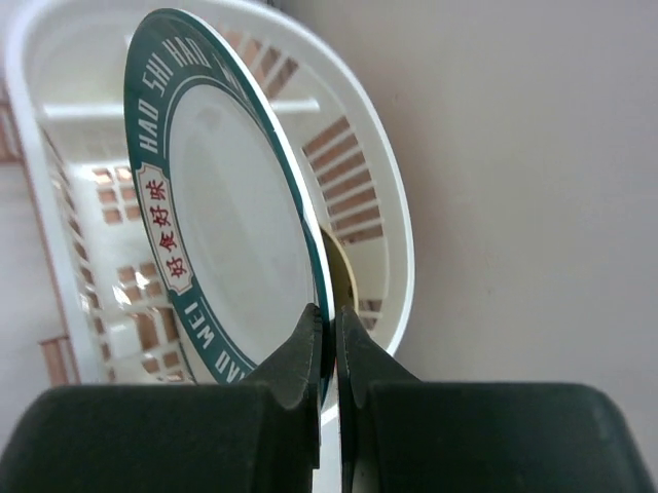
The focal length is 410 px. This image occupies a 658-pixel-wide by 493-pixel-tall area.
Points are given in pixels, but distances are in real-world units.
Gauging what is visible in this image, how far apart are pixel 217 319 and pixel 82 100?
282mm

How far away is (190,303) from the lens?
0.846ft

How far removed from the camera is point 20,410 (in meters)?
0.38

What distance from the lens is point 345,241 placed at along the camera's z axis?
0.52 meters

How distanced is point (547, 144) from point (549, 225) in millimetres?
75

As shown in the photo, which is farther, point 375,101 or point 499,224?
point 375,101

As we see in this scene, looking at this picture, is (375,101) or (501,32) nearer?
(501,32)

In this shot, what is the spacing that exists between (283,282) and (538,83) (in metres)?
0.30

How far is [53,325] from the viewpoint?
400mm

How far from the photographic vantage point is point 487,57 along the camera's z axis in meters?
0.39

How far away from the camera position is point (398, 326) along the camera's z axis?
0.41 meters

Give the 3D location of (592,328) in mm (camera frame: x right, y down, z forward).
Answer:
(238, 77, 367)

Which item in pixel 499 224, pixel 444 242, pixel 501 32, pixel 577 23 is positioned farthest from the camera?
pixel 444 242

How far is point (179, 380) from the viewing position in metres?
0.44

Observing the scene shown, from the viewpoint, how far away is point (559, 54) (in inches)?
13.14

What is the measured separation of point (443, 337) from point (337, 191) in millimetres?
234

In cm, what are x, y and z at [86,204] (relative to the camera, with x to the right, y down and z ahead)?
(-25.4, -4.1, 42.0)

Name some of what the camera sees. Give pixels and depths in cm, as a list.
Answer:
- green-and-red-rimmed plate (235,216): 21.3 cm
- dish rack (395,257): 44.6 cm
